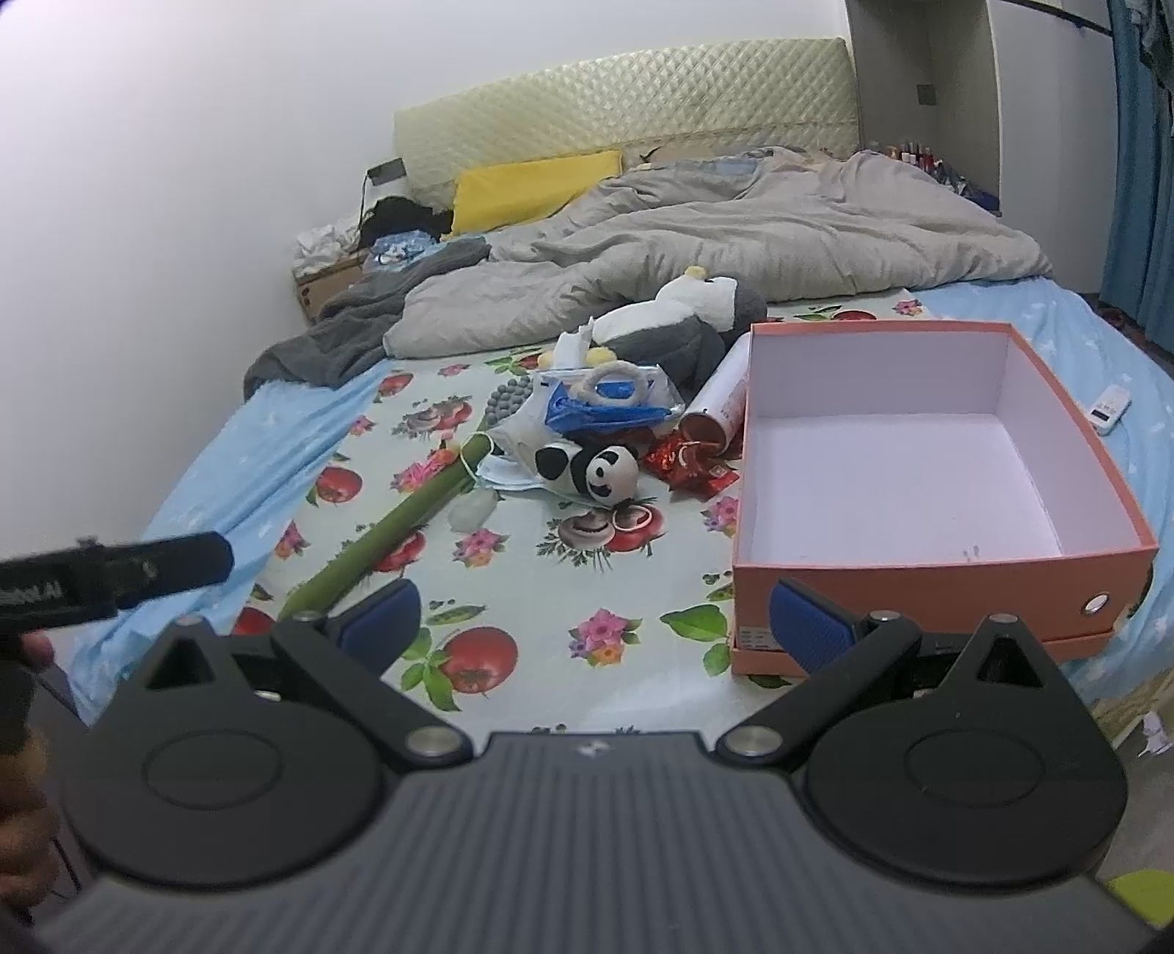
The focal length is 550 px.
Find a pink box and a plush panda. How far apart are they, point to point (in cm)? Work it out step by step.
Pink box: at (923, 472), depth ~ 48.1 cm
Plush panda: at (601, 475), depth ~ 51.4 cm
Gap in the image plane ~ 32.6 cm
Depth gap = 51.4 - 48.1 = 3.3 cm
Total distance = sqrt(gap in the image plane**2 + depth gap**2) = sqrt(32.6**2 + 3.3**2) = 32.8 cm
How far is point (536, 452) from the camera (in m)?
0.534
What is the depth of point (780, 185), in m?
1.108
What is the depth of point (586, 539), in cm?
52.0
